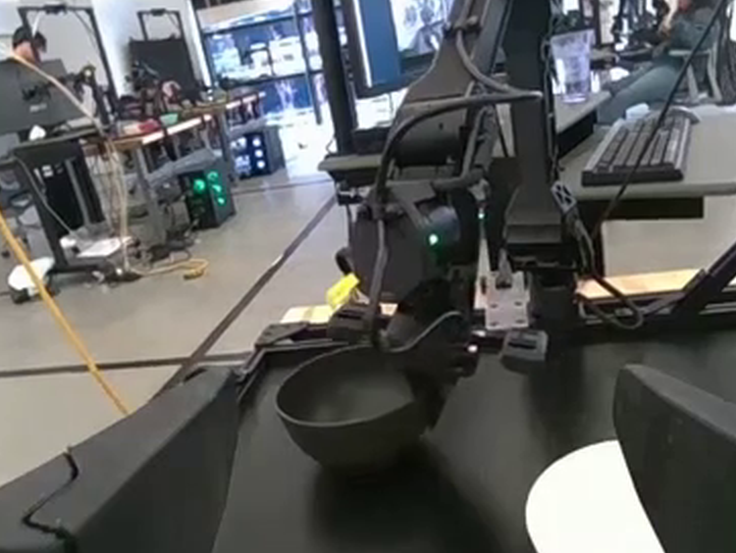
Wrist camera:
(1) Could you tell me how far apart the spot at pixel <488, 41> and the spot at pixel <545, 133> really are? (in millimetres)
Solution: 181 millimetres
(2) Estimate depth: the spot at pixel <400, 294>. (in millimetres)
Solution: 467 millimetres
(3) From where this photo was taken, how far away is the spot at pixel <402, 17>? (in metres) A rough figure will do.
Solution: 1.28 metres
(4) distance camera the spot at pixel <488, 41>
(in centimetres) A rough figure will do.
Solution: 54 centimetres
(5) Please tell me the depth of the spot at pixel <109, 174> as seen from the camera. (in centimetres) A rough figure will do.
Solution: 431 centimetres
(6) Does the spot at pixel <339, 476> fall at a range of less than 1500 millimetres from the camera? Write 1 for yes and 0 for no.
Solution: 1
